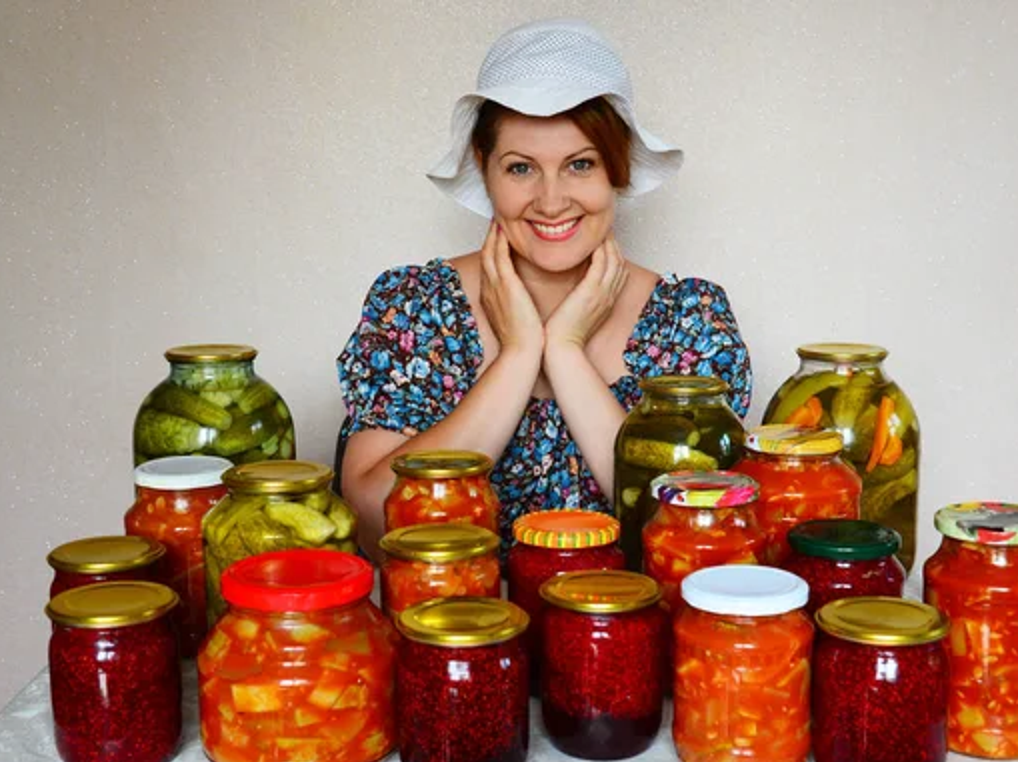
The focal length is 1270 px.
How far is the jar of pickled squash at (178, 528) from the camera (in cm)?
114.5
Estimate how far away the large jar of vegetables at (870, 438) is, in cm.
129.7
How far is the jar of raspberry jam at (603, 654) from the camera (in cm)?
93.6
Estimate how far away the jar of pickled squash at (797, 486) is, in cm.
111.4
